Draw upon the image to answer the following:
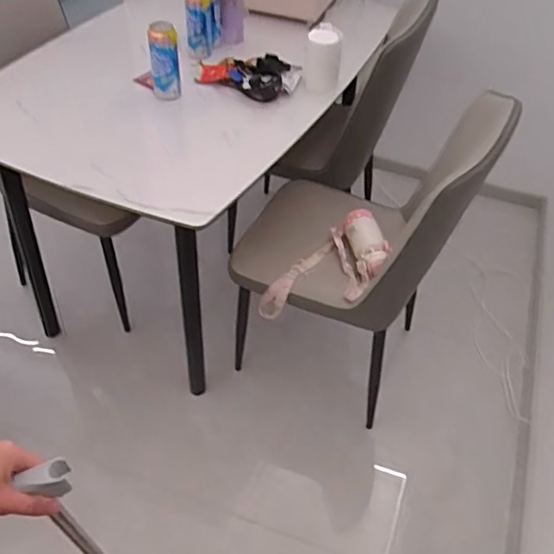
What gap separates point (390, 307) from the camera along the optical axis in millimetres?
1278

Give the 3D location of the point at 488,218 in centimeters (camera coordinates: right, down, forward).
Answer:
(79.2, -22.0, 214.4)

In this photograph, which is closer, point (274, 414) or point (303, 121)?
point (303, 121)

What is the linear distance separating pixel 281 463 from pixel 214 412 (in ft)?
0.844

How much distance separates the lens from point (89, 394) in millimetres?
1747

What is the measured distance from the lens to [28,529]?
55.07 inches

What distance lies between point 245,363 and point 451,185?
0.883 metres

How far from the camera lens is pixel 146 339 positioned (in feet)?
5.834

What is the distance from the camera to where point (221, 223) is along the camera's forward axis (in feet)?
5.898

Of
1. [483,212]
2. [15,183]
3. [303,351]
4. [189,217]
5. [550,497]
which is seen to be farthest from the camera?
[483,212]

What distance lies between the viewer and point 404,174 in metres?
2.269

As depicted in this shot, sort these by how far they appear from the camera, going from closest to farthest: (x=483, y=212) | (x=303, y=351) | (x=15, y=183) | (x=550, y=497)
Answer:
(x=550, y=497) < (x=15, y=183) < (x=303, y=351) < (x=483, y=212)

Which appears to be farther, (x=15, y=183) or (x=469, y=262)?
(x=469, y=262)

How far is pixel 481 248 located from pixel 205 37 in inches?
46.26

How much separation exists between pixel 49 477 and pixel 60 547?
1.025 meters

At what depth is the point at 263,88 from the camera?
1388mm

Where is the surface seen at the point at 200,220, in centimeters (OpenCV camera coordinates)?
(-14.4, -10.5, 108.7)

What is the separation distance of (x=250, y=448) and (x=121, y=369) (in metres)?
0.466

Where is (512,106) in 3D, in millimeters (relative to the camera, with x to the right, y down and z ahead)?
(439, -318, 1071)

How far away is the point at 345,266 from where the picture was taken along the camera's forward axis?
138.9cm

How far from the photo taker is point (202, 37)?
151.7cm

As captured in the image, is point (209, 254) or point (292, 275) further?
point (209, 254)

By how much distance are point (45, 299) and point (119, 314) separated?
0.732 feet
